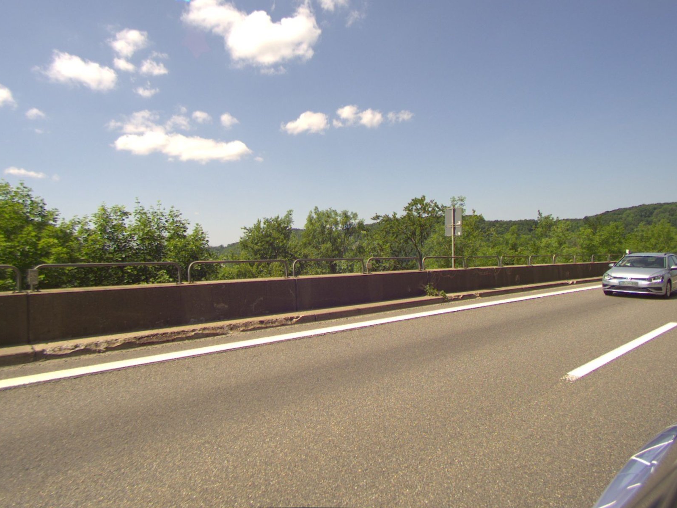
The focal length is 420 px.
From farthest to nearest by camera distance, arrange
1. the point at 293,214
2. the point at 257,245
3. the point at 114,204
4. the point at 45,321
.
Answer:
the point at 293,214
the point at 257,245
the point at 114,204
the point at 45,321

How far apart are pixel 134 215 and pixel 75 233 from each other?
2.88 m

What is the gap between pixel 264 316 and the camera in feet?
26.9

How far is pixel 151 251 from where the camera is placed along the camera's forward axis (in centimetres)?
1303

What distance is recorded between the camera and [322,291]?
386 inches

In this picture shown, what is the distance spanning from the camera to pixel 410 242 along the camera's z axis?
31.2 m

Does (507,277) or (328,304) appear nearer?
(328,304)

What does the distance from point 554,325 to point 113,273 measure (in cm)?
1173

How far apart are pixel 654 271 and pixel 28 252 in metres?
19.3

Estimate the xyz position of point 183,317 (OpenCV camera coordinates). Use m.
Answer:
(-2.81, 1.11, 7.42)

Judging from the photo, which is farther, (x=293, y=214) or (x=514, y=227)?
(x=514, y=227)

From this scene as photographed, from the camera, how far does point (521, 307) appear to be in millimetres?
11131

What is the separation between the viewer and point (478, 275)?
14.7 meters

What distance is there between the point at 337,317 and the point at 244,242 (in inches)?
555

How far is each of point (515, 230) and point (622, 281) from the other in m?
21.3

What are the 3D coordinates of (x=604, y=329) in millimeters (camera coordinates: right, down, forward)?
(5011, 1364, 8352)

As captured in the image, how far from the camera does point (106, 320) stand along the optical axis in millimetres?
6526

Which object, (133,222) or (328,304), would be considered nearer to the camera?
(328,304)

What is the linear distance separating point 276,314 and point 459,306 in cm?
509

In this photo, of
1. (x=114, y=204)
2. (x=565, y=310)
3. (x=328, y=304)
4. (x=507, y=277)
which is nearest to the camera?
(x=328, y=304)

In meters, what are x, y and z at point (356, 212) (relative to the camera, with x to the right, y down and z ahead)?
(1.25, -2.89, 30.63)

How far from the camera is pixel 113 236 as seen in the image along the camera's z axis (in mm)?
12526

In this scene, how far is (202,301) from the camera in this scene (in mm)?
7731
